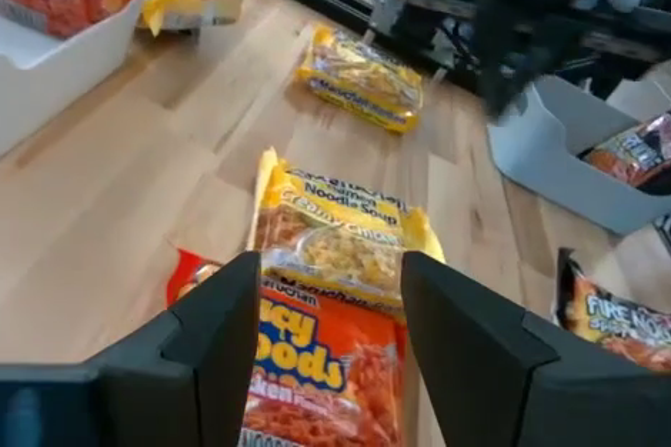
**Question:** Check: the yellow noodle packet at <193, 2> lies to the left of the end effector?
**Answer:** Yes

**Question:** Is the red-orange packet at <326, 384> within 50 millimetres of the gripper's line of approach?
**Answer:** No

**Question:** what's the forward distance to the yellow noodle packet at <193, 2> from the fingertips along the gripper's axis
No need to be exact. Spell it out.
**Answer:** Three hundred eighteen millimetres

